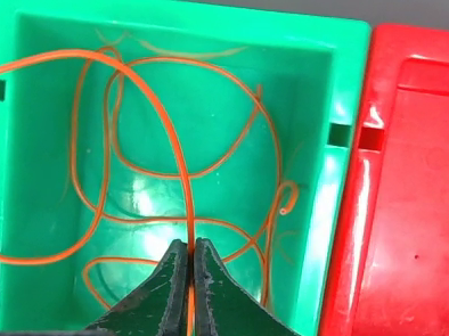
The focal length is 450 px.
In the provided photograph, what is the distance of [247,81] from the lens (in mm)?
216

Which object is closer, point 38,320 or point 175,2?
point 175,2

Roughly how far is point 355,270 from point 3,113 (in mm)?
127

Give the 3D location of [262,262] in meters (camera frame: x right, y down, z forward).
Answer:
(0.019, 0.047, 0.223)

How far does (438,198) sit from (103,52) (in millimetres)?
173

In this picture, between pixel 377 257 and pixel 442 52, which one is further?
pixel 377 257

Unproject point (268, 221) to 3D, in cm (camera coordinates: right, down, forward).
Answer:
(2.2, 2.7, 22.3)

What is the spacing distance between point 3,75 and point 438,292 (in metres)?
0.220

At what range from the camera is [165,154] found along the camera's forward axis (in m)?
0.223

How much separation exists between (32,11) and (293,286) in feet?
0.407

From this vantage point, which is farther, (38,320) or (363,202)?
(38,320)

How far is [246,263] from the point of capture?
0.228m

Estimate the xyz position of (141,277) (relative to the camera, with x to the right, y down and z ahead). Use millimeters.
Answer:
(-44, 58, 231)

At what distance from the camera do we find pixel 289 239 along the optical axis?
6.78 inches

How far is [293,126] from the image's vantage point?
207 mm

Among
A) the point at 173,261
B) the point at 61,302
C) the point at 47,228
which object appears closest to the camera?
the point at 173,261

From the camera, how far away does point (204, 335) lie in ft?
0.246

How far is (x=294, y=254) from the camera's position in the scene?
15.8cm

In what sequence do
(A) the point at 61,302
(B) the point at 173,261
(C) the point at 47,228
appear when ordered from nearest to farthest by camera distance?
(B) the point at 173,261 < (C) the point at 47,228 < (A) the point at 61,302

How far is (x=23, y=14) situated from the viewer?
0.464 ft

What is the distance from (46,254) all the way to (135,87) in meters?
0.089

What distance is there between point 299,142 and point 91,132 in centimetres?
10.5

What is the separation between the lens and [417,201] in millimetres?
222
